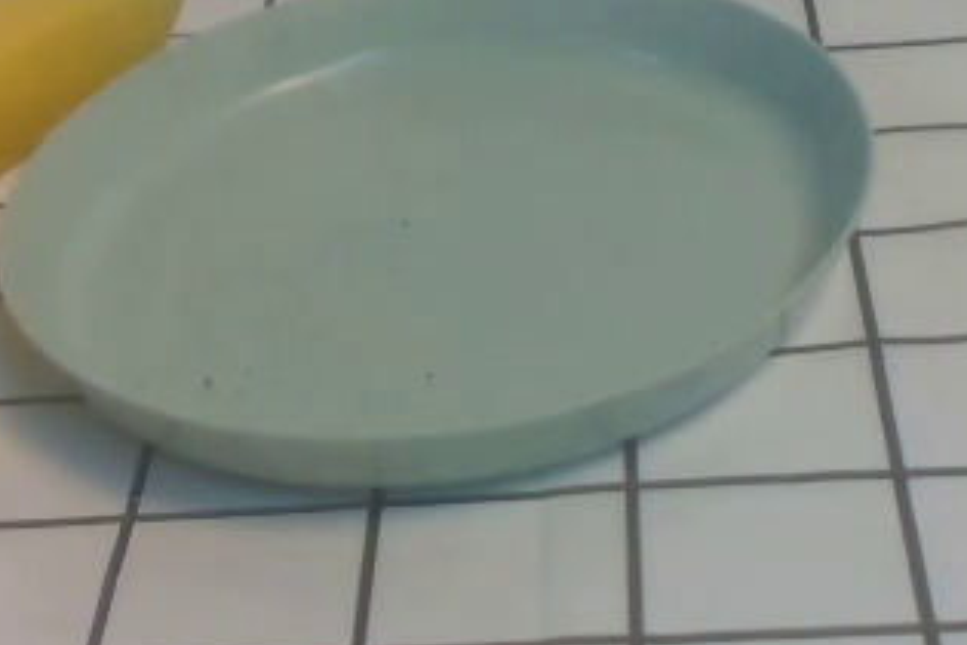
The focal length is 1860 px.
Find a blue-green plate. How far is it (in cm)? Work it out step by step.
Location: (465, 222)
Opposite edges: (1, 278), (868, 181)
Size in the image = sqrt((868 - 1)^2 + (278 - 181)^2) = 872 px
True size ≈ 18.1 cm
Depth = focal length * true size / size in the image = 1860 * 18.1 / 872 = 38.6 cm
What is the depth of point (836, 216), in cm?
38.0
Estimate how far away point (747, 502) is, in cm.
33.6
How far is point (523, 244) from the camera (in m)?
0.400
